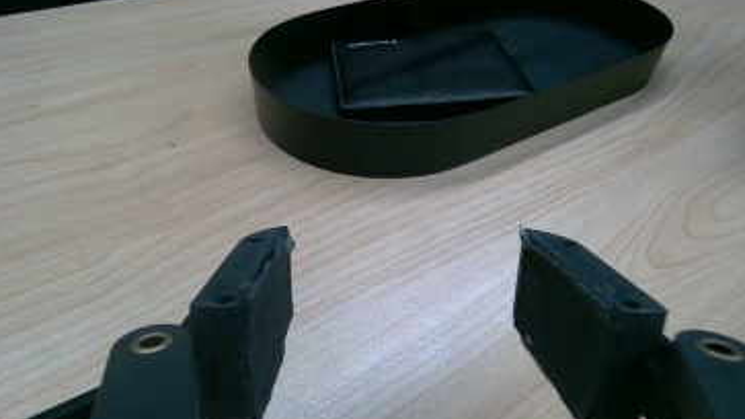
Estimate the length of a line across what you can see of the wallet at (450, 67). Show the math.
Actual size ≈ 10.7 cm
Opposite edges: (337, 79), (513, 61)
Size in pixels = sqrt((513 - 337)^2 + (79 - 61)^2) = 177 px
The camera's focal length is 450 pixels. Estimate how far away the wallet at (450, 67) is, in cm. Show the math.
Depth = focal length * actual size / size in pixels = 450 * 10.7 / 177 = 27.2 cm
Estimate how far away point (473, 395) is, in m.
0.145
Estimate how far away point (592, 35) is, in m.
0.353
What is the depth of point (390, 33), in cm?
33.2
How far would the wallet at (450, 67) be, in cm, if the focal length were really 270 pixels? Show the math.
Depth = focal length * actual size / size in pixels = 270 * 10.7 / 177 = 16.3 cm
